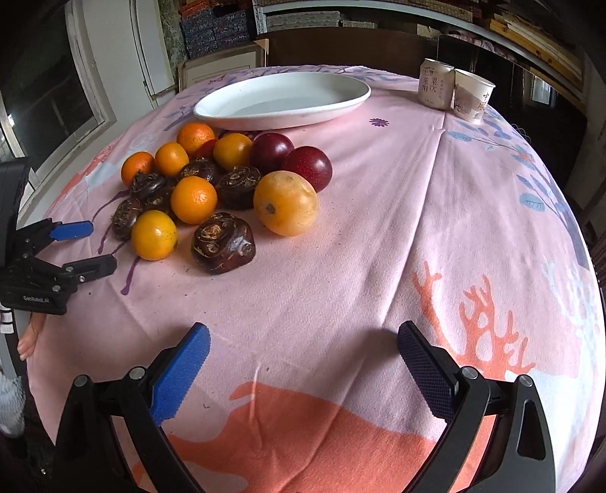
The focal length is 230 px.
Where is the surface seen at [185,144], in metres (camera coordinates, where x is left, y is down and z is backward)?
(0.126, -0.121, -0.202)

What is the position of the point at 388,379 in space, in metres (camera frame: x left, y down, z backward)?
(-0.040, 0.059, -0.097)

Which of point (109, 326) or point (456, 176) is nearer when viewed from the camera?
point (109, 326)

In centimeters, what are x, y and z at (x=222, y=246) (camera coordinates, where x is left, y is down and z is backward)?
(4.9, -0.7, -13.2)

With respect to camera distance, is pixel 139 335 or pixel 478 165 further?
pixel 478 165

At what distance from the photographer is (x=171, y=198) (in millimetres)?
153

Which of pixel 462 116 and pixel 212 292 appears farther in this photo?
pixel 462 116

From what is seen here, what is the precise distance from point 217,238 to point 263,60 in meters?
1.288

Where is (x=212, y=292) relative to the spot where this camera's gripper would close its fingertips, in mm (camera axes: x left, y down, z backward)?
(57, -16, -4)

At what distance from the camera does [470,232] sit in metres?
0.143

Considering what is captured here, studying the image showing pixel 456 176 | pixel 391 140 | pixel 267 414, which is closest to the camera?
pixel 267 414

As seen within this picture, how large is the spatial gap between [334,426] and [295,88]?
1.485 ft

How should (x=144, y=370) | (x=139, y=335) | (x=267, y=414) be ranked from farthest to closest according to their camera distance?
(x=139, y=335) > (x=267, y=414) > (x=144, y=370)

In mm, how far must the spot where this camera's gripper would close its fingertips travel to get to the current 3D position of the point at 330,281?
27

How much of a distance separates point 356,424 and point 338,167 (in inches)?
7.64

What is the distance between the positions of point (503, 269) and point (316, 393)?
151 millimetres

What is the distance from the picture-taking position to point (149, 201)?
17.1 centimetres

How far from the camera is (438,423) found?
7.9 centimetres

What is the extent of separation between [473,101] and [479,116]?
0.116 ft

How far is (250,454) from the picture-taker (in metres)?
0.078

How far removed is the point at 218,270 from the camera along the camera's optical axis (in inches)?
5.38

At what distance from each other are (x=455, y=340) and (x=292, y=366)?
0.295 feet

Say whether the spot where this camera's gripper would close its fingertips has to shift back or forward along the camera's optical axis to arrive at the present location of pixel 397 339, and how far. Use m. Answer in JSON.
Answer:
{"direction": "back", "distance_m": 0.022}

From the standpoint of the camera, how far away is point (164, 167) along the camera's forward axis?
19.1cm

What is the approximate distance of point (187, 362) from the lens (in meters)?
0.084

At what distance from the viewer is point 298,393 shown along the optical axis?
97 mm

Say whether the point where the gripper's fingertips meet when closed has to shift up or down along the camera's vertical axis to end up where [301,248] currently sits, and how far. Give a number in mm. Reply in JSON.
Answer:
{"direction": "up", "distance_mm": 43}
